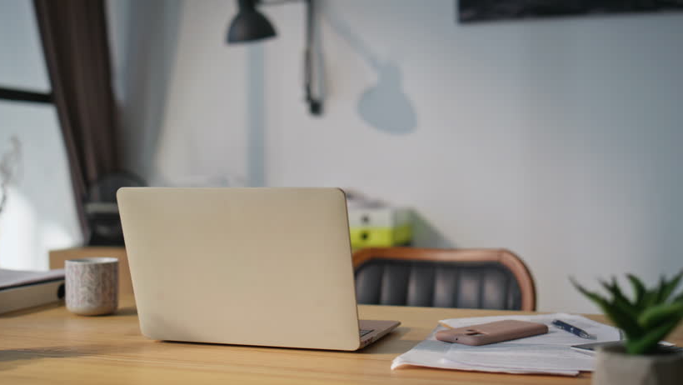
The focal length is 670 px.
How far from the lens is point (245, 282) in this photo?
93cm

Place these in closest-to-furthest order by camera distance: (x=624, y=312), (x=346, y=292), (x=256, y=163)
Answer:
(x=624, y=312) → (x=346, y=292) → (x=256, y=163)

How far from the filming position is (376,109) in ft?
10.7

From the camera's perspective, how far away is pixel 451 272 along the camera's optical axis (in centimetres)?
154

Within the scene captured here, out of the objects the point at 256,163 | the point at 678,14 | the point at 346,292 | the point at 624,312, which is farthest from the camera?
the point at 256,163

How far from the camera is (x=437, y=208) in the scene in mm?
3187

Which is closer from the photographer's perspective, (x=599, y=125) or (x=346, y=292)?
(x=346, y=292)

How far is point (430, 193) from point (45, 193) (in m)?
1.84

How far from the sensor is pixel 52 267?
2.82 meters

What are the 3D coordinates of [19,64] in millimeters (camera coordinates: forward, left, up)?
(3075, 1480, 588)

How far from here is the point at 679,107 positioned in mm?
2892

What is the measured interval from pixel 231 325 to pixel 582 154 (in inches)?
95.5

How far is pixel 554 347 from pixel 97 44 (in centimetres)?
308

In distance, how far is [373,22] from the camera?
327 cm

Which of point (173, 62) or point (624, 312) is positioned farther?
point (173, 62)

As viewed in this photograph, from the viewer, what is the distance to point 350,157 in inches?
130

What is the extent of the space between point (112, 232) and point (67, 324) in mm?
1963

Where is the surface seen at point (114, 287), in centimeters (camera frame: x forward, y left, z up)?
(125, 42, -18)

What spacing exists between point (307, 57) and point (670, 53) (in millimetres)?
1651

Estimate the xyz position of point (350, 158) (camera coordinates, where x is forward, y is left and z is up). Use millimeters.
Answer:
(3301, -43, 167)

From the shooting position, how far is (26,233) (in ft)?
10.3

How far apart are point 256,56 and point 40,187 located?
123 centimetres

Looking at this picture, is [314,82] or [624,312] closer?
[624,312]
